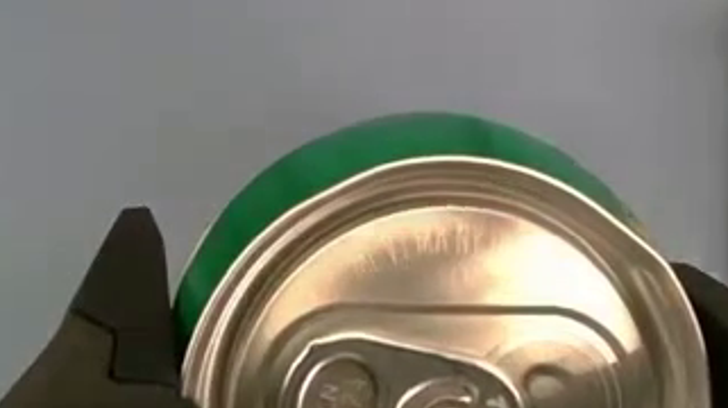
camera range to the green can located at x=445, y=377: 0.082 m.
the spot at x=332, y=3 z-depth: 0.209 m.
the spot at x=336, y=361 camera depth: 0.081 m.
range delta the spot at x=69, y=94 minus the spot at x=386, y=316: 0.132 m.
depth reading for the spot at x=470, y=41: 0.208 m.
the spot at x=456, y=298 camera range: 0.082 m.
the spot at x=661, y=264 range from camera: 0.081 m.
